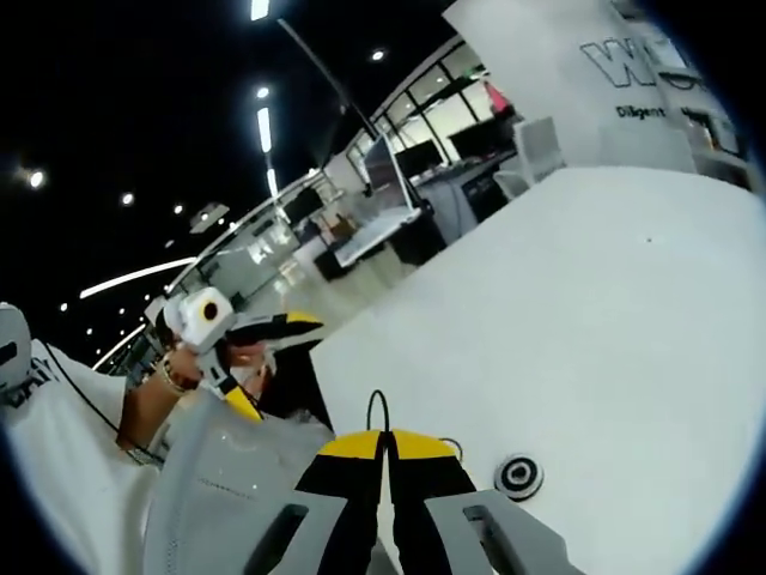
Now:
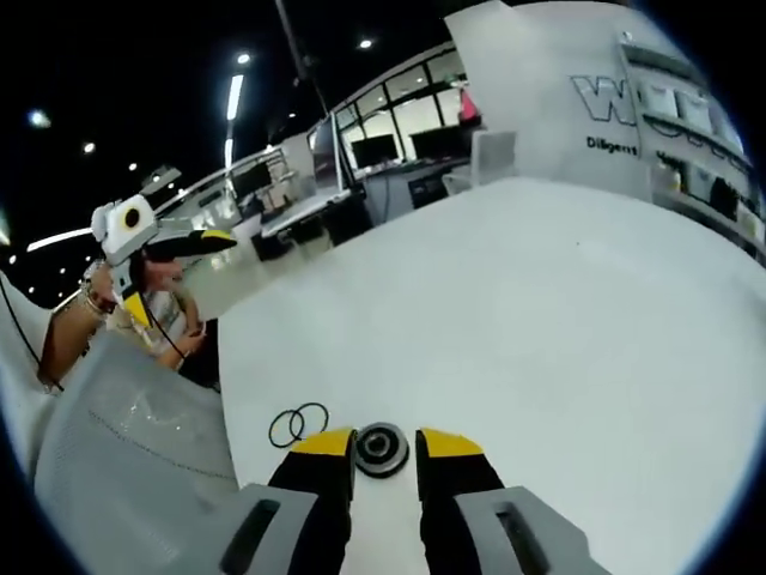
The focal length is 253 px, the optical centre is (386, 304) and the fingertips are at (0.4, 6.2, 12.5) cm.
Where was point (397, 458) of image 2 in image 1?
[535, 483]
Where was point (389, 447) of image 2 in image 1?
[529, 475]
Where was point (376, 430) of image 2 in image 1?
[517, 460]
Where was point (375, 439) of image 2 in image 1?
[516, 468]
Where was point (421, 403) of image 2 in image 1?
[546, 427]
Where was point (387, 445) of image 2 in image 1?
[527, 473]
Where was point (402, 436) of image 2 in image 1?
[538, 464]
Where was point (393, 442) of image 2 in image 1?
[532, 470]
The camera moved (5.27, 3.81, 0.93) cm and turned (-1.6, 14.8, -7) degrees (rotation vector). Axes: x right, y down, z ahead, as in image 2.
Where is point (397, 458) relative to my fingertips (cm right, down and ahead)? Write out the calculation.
Same point in image 1: (535, 483)
Lens distortion: too large to triangulate
Depth ≈ 15.6 cm
Right of the camera ≈ 0.7 cm
Down from the camera ≈ 10.9 cm
From the fingertips = (right, down, depth) − fingertips = (0.7, 10.9, 15.6) − (0.4, 6.2, 12.5) = (0.3, 4.7, 3.1) cm
Between the fingers? no
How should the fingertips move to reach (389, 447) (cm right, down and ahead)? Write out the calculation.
Same point in image 1: (529, 475)
Lens distortion: too large to triangulate
Depth ≈ 16.2 cm
Right of the camera ≈ 0.2 cm
Down from the camera ≈ 10.3 cm
From the fingertips = (right, down, depth) − fingertips = (0.2, 10.3, 16.2) − (0.4, 6.2, 12.5) = (-0.2, 4.1, 3.7) cm
Between the fingers? no
